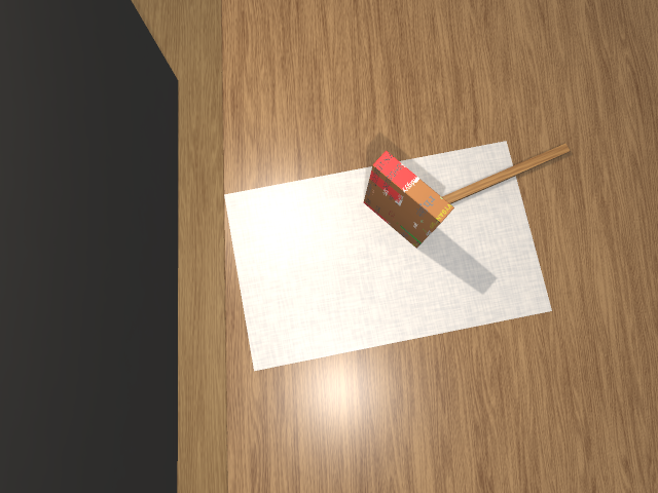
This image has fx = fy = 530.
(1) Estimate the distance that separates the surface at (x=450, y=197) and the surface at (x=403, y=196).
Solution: approximately 16.8 cm
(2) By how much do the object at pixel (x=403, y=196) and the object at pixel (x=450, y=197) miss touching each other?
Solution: approximately 4.3 cm
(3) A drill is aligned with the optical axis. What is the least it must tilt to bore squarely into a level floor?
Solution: approximately 10 deg
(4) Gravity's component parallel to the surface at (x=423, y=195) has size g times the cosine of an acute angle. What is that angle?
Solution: approximately 90 deg
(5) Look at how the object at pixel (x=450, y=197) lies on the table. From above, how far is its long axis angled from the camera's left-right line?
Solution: approximately 24 deg
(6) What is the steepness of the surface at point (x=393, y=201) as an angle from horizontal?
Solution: approximately 90 deg
